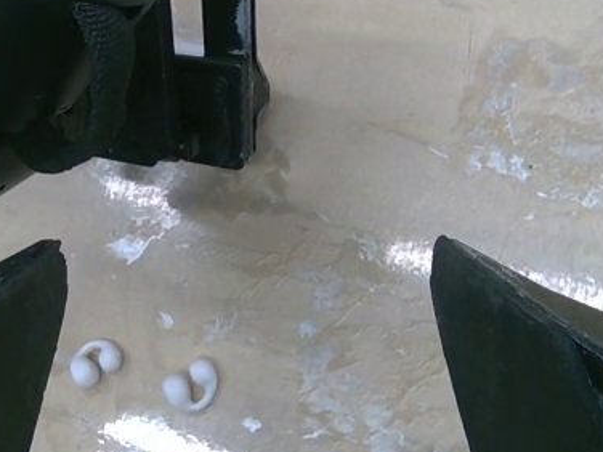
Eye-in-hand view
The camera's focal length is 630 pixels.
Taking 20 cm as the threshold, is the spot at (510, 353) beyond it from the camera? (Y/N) N
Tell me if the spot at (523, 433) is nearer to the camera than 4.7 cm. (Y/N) N
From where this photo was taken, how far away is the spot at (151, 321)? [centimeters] The spot at (151, 321) sits about 34.0 cm away.
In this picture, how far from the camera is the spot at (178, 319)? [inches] Approximately 13.3 in.
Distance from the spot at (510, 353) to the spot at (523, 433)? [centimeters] Around 1.2 cm.
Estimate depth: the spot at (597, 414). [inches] Somewhere near 3.3 in.
